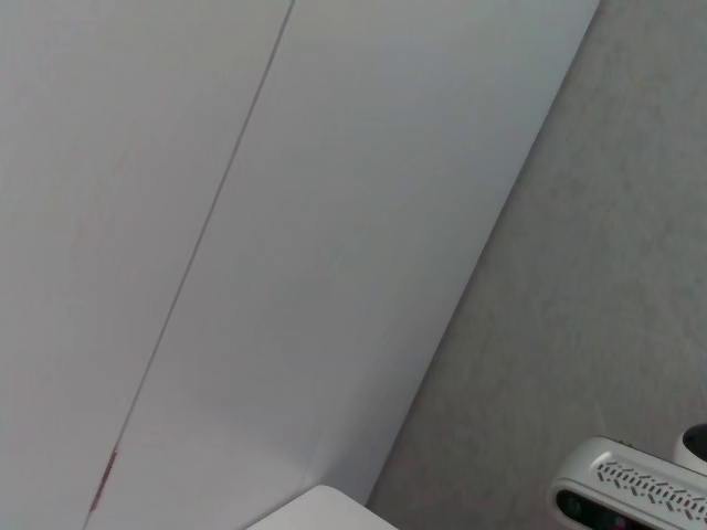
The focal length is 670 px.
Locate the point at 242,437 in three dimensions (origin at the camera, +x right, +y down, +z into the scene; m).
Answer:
(-0.097, 0.159, 0.632)

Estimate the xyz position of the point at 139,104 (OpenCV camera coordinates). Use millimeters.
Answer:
(-105, -83, 345)

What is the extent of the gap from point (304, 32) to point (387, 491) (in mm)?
1012

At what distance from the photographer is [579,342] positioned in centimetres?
112.5

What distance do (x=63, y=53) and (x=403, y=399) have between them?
932 mm

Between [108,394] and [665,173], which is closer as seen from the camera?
[108,394]

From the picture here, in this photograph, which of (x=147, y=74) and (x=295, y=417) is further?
(x=295, y=417)

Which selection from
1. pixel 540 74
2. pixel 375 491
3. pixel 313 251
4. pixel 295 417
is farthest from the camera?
pixel 375 491

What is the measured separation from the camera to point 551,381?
1.144 metres

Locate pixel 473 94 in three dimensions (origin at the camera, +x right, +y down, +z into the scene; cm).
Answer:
(14.4, -19.8, 76.8)

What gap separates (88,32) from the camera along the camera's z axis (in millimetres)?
301

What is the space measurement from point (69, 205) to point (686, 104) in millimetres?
1005

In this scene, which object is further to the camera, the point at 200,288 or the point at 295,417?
the point at 295,417

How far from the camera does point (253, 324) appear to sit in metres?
0.553

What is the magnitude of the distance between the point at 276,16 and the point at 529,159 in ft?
2.683

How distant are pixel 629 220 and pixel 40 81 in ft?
3.251

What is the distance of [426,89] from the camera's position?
25.62 inches

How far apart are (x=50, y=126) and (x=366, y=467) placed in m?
0.925

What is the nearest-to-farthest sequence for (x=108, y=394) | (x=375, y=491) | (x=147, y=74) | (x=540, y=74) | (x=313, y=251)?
(x=147, y=74) → (x=108, y=394) → (x=313, y=251) → (x=540, y=74) → (x=375, y=491)

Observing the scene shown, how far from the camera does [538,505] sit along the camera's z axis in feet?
3.809

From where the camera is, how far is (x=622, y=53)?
108.7 cm

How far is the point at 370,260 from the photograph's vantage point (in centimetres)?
71.8

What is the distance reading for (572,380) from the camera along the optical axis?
113.1cm
